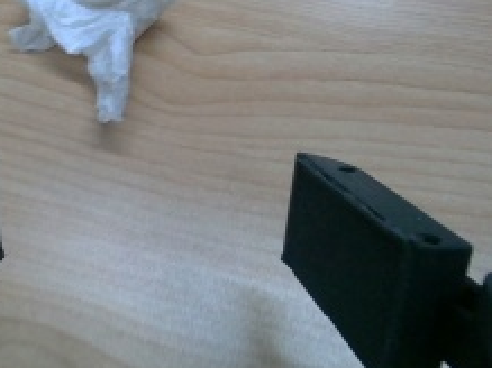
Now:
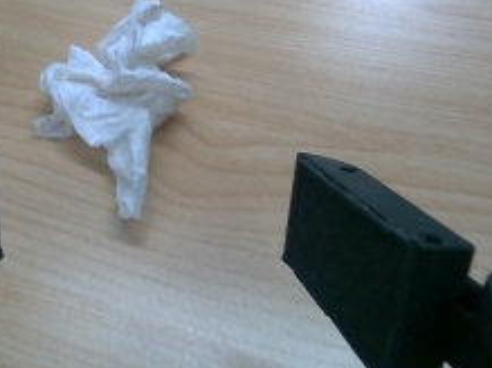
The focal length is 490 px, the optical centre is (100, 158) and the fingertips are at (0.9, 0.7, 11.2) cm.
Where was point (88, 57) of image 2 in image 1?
out of view
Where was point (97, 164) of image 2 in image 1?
[78, 75]
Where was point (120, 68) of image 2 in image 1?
out of view
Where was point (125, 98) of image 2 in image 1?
[106, 7]
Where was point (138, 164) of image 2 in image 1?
[118, 66]
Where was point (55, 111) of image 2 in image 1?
[31, 20]
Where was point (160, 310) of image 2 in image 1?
[145, 215]
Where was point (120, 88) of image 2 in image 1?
out of view
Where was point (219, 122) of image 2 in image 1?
[206, 29]
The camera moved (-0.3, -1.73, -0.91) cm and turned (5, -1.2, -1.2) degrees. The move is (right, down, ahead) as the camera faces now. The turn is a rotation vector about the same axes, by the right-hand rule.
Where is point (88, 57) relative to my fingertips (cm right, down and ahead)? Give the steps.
In image 1: out of view, so can't triangulate
Estimated depth ≈ 21.5 cm
Right of the camera = (x - centre x) * depth / focal length = (88 - 100) * 21.5 / 490 = -0.5 cm
Down from the camera = (y - centre y) * depth / focal length = (57 - 158) * 21.5 / 490 = -4.4 cm
Offset = (right, down, depth) - fingertips = (-0.5, -4.4, 21.5) - (0.9, 0.7, 11.2) = (-1.4, -5.1, 10.3) cm
Would closing now pinch that exact spot? no
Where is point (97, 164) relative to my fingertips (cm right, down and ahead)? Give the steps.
In image 1: (78, 75)
Lens distortion: small
Corrected for the turn = (78, 75) rotated by (-5, 1.2, 1.2) degrees = (90, 118)
Parallax in y = 118 - 164 = -46 px
Pixels from centre = 118 - 158 = -40 px
Depth = (focal length * move down - pixels from centre * move ahead) / parallax = (490 * (-1.73) - (-40) * (-0.91)) / (-46) = (-847.7 - 36.4) / (-46) = -884.1 / (-46) = 19.2 cm
Right of the camera = (x - centre x) * depth / focal length = (97 - 100) * 19.2 / 490 = -0.1 cm
Down from the camera = (y - centre y) * depth / focal length = (164 - 158) * 19.2 / 490 = 0.2 cm
Offset = (right, down, depth) - fingertips = (-0.1, 0.2, 19.2) - (0.9, 0.7, 11.2) = (-1.0, -0.5, 8.0) cm
Would closing now pinch that exact spot? no
